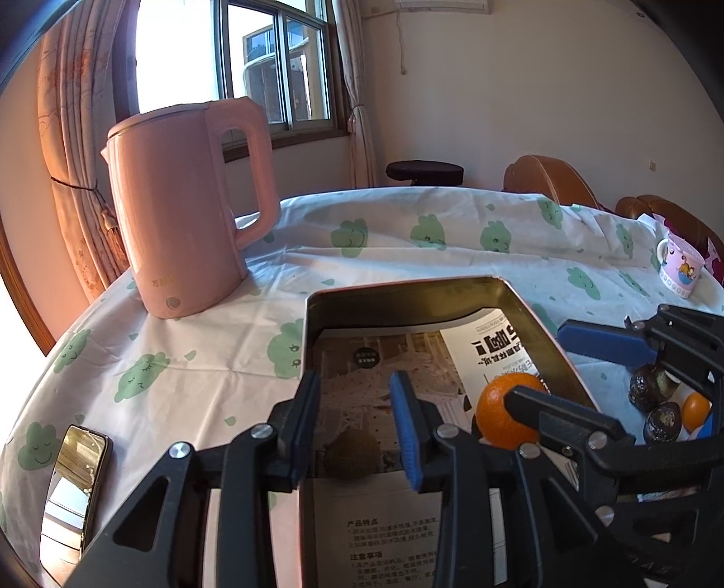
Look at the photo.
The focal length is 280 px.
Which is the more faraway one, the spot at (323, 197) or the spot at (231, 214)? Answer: spot at (323, 197)
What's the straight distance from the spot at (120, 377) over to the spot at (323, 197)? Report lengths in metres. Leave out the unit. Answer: 0.326
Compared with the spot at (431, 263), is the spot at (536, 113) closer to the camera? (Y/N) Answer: N
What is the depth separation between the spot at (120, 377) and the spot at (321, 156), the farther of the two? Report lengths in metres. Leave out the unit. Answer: 1.507
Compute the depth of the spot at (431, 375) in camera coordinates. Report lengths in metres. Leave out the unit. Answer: 0.179
